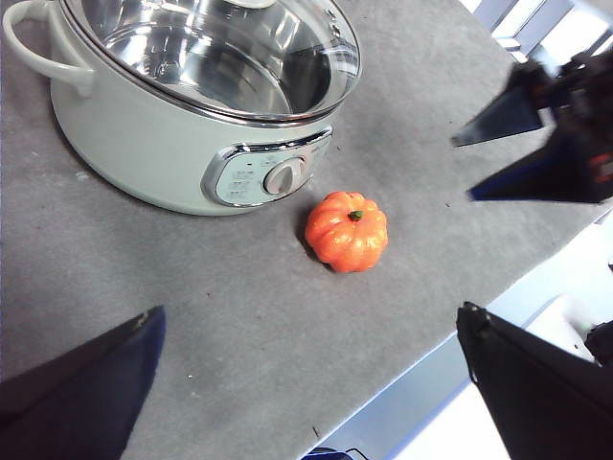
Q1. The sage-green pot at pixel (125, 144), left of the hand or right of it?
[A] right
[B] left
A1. [B]

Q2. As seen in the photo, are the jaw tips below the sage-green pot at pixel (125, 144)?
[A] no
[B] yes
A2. [B]

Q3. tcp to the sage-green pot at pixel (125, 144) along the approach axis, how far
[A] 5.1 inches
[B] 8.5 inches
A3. [B]

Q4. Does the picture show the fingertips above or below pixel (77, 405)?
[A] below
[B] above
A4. [B]

